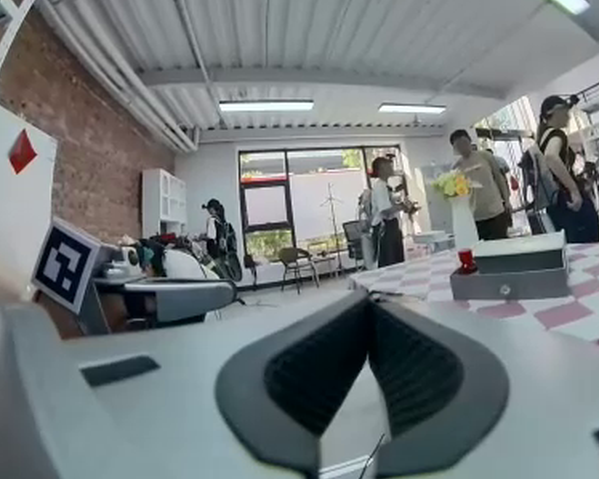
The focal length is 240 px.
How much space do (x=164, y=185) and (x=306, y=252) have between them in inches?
96.45

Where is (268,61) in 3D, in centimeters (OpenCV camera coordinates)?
(-48.2, -201.9, 239.0)

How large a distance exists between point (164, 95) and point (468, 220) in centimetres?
388.5

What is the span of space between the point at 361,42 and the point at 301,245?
3601 millimetres

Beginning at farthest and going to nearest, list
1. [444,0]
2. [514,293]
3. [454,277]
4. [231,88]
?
[231,88], [444,0], [454,277], [514,293]

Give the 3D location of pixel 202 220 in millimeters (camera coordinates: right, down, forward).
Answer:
(-1750, -292, 4470)

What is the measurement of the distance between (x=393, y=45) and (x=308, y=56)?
3.389ft

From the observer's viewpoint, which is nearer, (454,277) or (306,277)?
(454,277)

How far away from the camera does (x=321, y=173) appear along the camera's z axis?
4.66 m

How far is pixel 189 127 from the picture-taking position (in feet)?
13.51

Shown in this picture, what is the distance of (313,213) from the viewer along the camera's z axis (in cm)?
472.6

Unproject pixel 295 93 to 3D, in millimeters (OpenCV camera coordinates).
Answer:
(-151, -2091, 3153)

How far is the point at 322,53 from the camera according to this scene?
7.333 ft

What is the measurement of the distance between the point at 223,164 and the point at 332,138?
85.33 inches

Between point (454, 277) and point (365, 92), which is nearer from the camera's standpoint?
point (454, 277)

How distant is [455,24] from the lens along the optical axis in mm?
1524

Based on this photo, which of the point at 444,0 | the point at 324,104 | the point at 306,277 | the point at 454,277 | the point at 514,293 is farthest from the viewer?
the point at 306,277

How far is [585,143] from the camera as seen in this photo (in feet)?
4.98

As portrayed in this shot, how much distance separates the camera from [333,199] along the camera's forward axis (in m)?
4.66

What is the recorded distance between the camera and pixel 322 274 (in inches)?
183.34

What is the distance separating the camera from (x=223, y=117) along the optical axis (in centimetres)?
384.4

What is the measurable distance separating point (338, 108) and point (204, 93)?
2.15 meters

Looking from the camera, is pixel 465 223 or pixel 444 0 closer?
pixel 465 223
